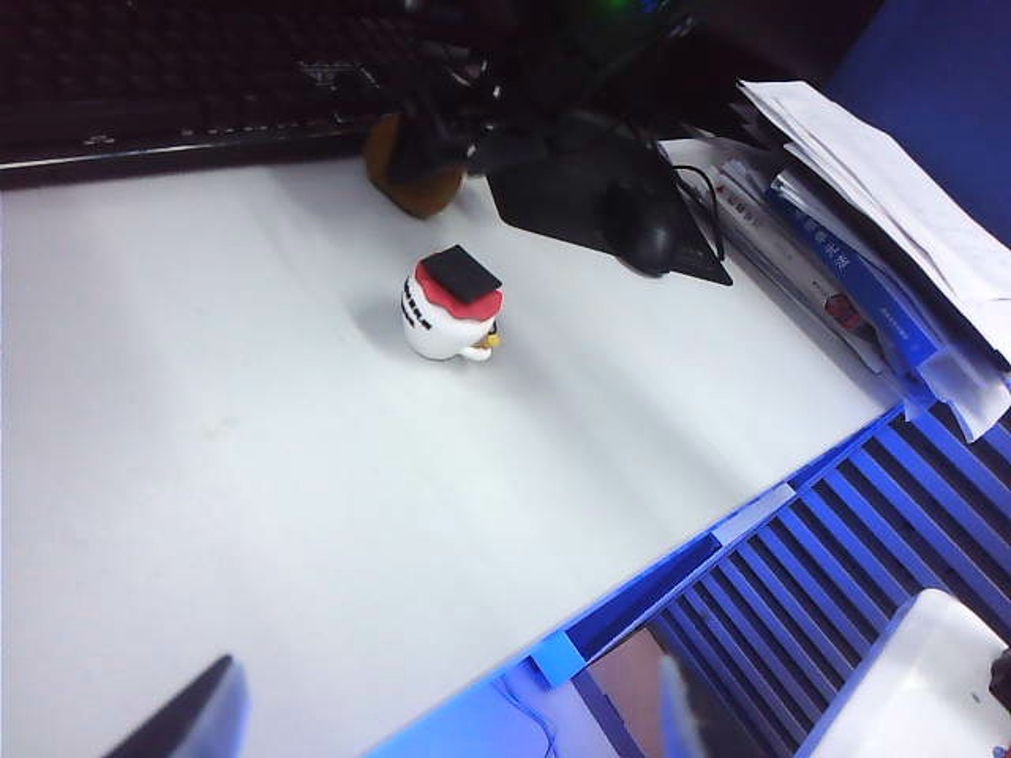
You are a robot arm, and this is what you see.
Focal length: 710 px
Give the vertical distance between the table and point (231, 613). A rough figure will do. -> approximately 0 centimeters
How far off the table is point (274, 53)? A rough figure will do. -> approximately 4 centimeters
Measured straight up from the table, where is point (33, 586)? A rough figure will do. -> approximately 0 centimeters
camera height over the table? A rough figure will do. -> approximately 27 centimeters
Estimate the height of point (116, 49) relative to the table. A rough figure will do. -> approximately 4 centimeters
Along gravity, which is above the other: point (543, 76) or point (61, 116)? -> point (543, 76)
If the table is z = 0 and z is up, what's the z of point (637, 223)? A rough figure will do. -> approximately 3 centimeters
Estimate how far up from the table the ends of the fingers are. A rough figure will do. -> approximately 18 centimeters
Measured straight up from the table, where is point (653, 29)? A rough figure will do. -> approximately 19 centimeters
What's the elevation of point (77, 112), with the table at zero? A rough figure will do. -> approximately 3 centimeters
